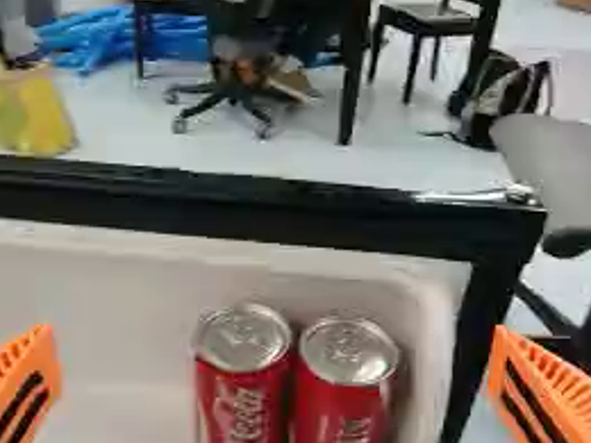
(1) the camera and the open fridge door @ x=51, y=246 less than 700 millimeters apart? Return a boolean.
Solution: true
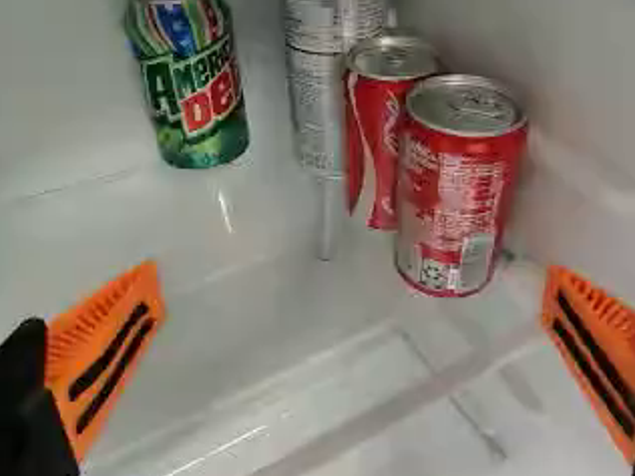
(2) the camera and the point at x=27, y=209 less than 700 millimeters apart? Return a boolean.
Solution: true
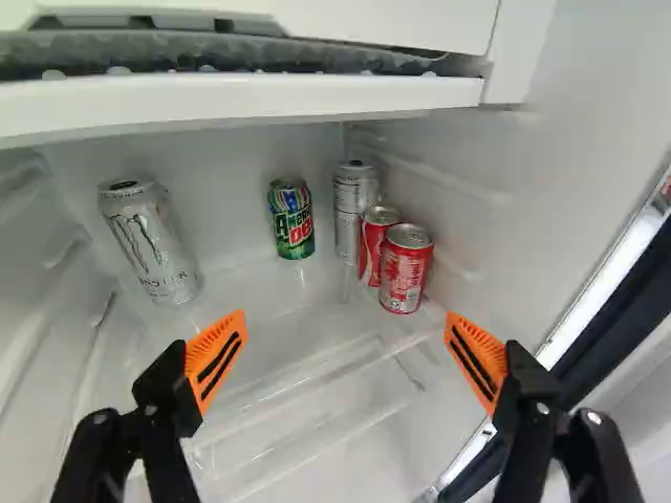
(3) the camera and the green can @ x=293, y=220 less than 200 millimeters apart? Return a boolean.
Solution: false
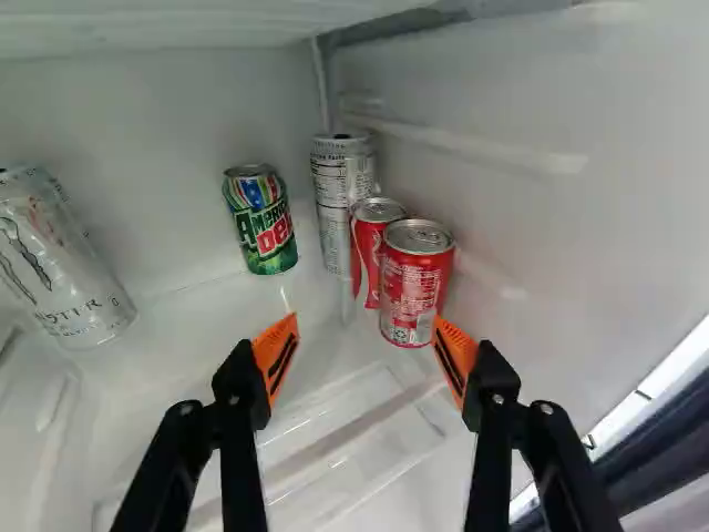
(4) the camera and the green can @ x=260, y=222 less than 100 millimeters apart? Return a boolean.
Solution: false
